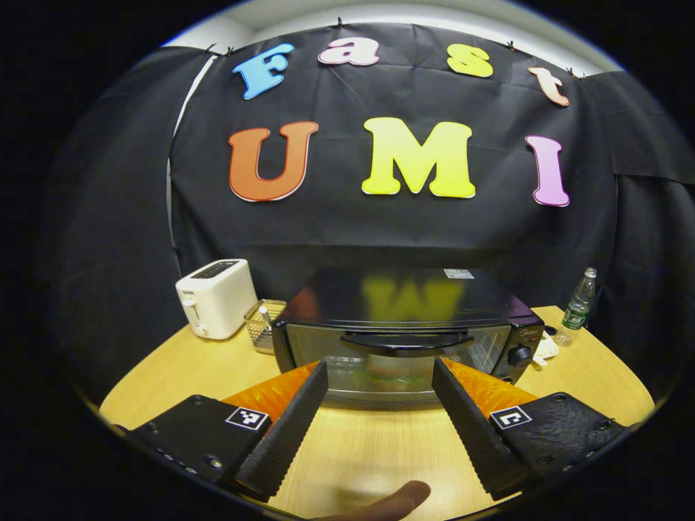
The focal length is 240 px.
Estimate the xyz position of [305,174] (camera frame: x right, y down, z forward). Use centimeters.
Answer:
(-12.9, -27.9, 62.1)

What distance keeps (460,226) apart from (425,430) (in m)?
0.578

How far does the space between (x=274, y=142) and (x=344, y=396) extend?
0.732 m

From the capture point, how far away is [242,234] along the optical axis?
66.7 cm

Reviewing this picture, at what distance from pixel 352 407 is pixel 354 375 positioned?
10.1cm

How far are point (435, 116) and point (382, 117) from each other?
16.5 cm

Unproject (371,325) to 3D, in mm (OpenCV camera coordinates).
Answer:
(22, 74, 224)

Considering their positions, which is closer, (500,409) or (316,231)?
(500,409)

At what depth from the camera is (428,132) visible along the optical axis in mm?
560

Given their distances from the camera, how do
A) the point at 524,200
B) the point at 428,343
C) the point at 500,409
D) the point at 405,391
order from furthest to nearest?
the point at 524,200
the point at 405,391
the point at 428,343
the point at 500,409

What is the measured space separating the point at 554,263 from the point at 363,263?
0.656 m

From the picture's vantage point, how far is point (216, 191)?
632 millimetres

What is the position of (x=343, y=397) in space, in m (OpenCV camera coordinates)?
(-0.014, 0.217, 0.271)

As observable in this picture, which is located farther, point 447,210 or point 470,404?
point 447,210

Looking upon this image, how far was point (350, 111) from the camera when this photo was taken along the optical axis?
564 mm

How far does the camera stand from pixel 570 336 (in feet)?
0.990

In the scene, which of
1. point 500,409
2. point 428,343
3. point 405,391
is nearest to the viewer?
point 500,409

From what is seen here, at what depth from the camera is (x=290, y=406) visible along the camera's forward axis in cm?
8.5

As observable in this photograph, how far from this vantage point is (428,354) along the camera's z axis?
18.7cm

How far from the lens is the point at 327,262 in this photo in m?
0.665

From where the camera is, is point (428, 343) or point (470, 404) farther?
point (428, 343)

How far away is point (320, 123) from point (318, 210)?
1.021 feet

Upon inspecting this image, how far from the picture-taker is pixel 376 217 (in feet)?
2.063
